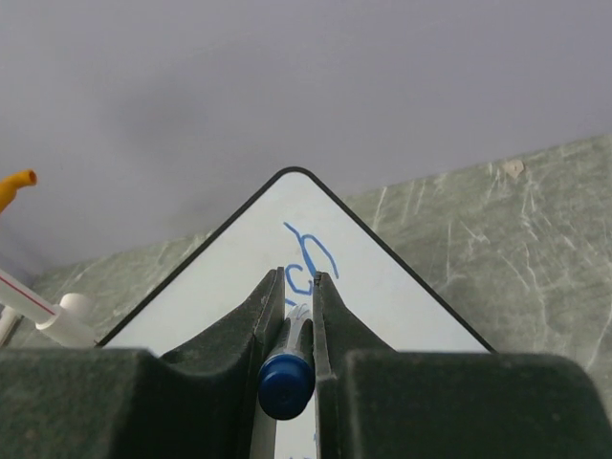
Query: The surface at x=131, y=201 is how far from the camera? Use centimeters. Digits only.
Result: 75.0
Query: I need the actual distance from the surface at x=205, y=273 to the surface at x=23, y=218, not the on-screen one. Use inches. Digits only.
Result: 24.5
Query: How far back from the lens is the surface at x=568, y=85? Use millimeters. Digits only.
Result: 527
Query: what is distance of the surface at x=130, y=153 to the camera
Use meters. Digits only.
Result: 0.671
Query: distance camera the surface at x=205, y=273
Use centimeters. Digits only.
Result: 38.7
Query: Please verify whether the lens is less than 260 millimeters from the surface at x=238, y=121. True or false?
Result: false
